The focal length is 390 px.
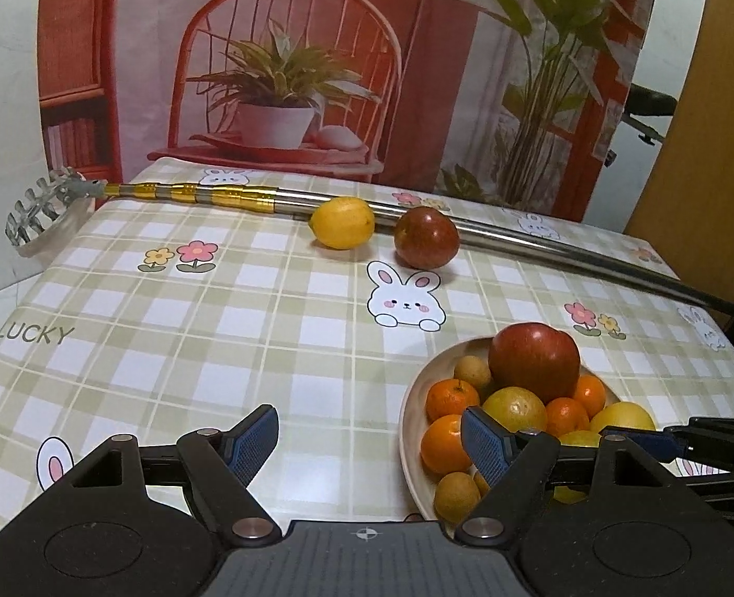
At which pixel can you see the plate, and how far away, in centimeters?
[409,421], 22.5 centimeters

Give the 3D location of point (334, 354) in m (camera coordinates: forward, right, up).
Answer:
(0.287, -0.024, -0.041)

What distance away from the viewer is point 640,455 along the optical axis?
2.92 inches

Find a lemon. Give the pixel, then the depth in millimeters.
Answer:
(342, 222), 370 millimeters

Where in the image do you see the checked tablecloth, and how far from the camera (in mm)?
[218, 332], 284 mm

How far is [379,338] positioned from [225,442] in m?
0.22

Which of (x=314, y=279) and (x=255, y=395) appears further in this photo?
(x=314, y=279)

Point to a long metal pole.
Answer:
[529,241]

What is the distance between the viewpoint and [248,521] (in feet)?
0.20

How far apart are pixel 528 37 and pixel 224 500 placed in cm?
81.7

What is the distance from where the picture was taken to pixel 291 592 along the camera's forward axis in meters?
0.04

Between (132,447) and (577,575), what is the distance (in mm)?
99

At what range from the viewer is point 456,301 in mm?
366

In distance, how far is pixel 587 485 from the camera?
0.268ft

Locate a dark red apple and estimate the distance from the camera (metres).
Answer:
(426,238), 0.367 metres

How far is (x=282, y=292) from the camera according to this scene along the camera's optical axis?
0.33 meters

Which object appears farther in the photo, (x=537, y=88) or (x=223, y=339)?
(x=537, y=88)

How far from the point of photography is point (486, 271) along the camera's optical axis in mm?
422

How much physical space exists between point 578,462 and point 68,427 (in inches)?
10.91

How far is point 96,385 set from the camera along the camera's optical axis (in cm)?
22.2

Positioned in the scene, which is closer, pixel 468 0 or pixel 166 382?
pixel 166 382

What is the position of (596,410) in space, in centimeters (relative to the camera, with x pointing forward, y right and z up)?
(24.4, 17.0, -8.0)
